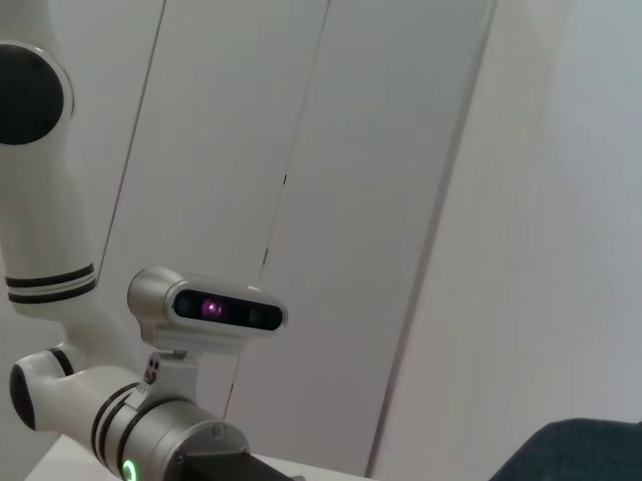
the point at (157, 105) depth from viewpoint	142.5 cm
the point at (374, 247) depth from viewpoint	146.8 cm
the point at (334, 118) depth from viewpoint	145.5 cm
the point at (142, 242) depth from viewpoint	144.0 cm
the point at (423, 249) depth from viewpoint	146.7 cm
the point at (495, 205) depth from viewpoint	114.7 cm
